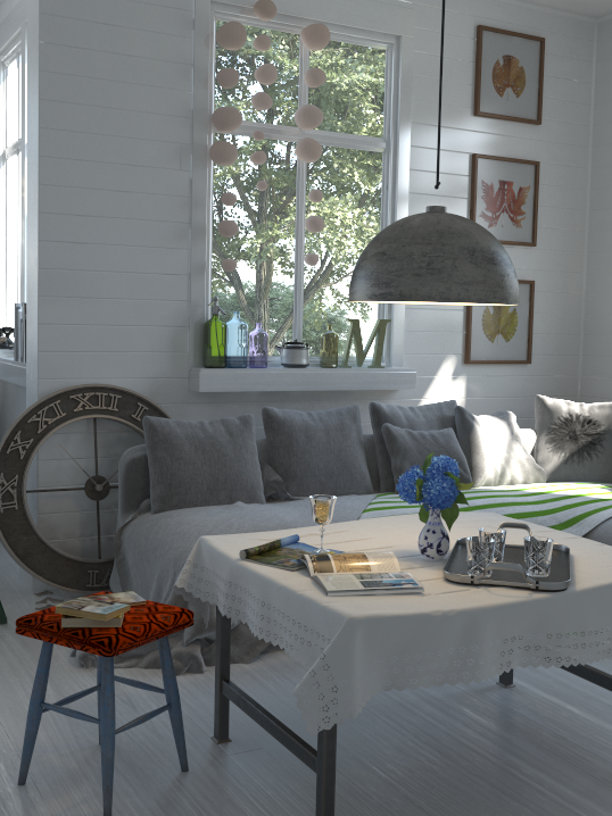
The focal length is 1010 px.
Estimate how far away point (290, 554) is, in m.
3.40
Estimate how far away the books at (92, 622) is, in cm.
316.6
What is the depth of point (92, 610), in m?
3.16
